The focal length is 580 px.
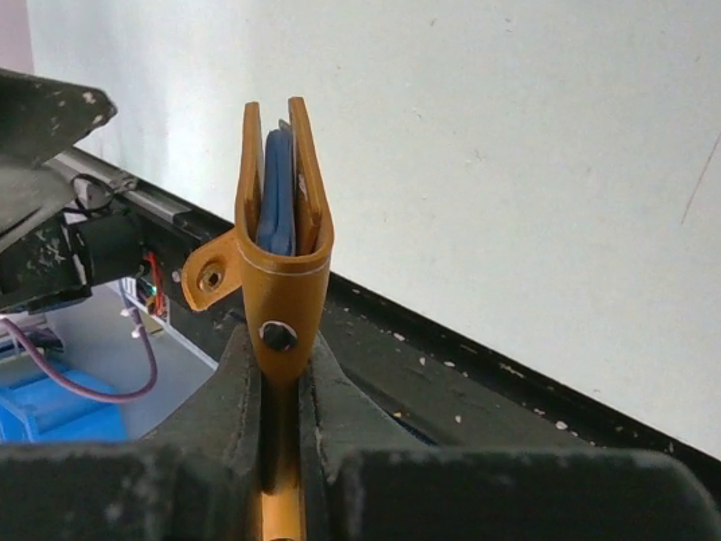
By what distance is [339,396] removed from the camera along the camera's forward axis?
96 mm

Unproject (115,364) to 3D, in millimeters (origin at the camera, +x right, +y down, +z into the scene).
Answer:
(-303, 115, 680)

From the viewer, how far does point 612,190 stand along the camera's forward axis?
10.40 inches

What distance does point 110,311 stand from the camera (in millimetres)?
649

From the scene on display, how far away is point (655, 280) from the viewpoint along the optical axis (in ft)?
0.862

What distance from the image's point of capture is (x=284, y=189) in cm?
10.8

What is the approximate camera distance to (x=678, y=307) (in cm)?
26.0

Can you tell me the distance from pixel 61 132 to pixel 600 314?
0.842 ft

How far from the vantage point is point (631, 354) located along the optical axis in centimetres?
27.8

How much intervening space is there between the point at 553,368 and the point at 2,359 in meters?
0.797

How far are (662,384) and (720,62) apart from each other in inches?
5.27

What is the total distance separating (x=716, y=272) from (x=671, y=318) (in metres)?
0.026

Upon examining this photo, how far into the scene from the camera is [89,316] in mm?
698

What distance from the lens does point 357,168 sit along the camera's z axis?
13.95 inches

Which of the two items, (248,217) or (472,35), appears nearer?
(248,217)

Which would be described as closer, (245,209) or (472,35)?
(245,209)

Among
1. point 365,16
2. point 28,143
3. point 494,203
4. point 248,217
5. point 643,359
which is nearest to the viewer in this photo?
point 248,217

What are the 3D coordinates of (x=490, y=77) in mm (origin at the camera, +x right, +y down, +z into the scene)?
(61, -92, 286)

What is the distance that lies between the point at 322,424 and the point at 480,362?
26.3 centimetres

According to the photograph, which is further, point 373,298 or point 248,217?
point 373,298

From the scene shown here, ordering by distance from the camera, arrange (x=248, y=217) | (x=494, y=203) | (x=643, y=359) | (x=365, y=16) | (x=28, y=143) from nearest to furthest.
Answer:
(x=248, y=217), (x=28, y=143), (x=643, y=359), (x=494, y=203), (x=365, y=16)

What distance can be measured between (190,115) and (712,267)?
366mm

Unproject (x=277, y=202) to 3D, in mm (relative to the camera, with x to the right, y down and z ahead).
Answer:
(-15, -13, 106)
